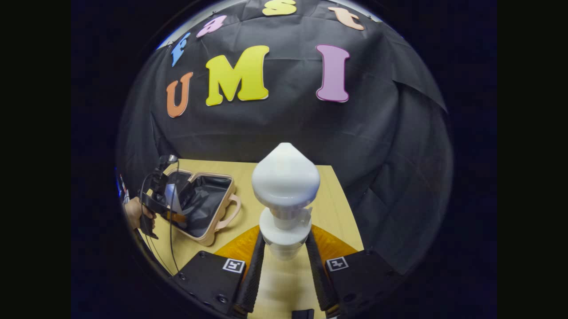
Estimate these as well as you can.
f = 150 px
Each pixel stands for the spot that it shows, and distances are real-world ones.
**Question:** Please determine how far apart point (252, 213) and point (194, 99) are.
**Answer:** They're about 76.5 centimeters apart.

**Question:** How far away from the viewer does point (194, 99) sit?
**Answer:** 60.2 centimeters, roughly.

**Question:** How much farther than point (257, 235) is point (340, 201) from the camera?
**Answer:** Point (340, 201) sits 42.2 centimeters further back.

